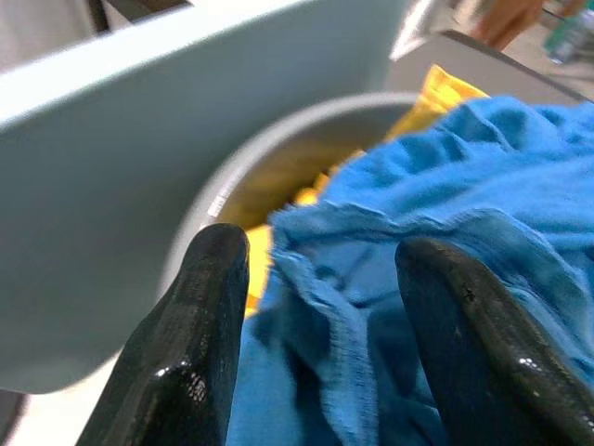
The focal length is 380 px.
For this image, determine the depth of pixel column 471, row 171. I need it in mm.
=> Pixel column 471, row 171 sits about 181 millimeters away.
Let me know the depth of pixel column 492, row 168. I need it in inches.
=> Its depth is about 7.1 inches.
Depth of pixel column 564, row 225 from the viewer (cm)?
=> It's about 13.5 centimeters away.
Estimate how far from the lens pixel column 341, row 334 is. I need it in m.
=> Somewhere near 0.103 meters.
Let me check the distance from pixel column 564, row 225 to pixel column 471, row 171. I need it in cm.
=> Close to 5.4 centimeters.
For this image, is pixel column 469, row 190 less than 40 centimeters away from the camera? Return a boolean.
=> True
